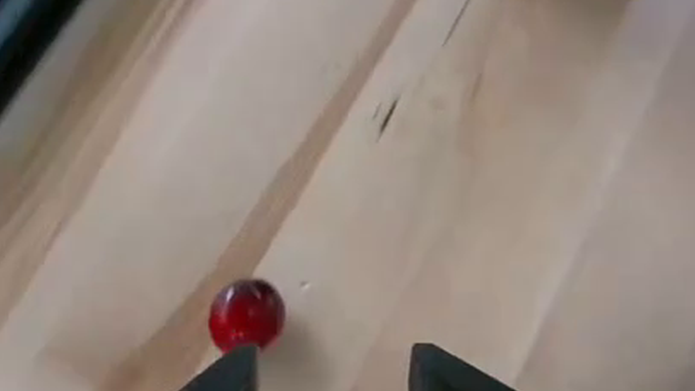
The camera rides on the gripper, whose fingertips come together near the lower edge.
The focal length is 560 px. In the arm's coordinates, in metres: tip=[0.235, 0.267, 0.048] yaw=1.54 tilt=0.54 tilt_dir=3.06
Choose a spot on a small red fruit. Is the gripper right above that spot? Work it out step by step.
Small red fruit: pixel (246, 316)
Where the gripper would land: (320, 376)
Error right in the picture ≈ -0.023 m
Error up in the picture ≈ 0.016 m
Picture right, in the arm's axes = (cos(yaw), sin(yaw)) = (cos(1.54), sin(1.54)) = (0.031, 1.000)
Picture up, in the arm's axes = (-sin(yaw), cos(yaw)) = (-1.000, 0.031)
Move = error right × picture right + error up × picture up = -0.023 × (0.031, 1.000) + 0.016 × (-1.000, 0.031) = (-0.017, -0.023) m
Target = tip + move = (0.235, 0.267) + (-0.017, -0.023) = (0.218, 0.244) m
Length of the move = √((-0.017)² + (-0.023)²) = 0.029 m
Lined up (within 0.02 m)? 0.029 ≥ 0.02, so no
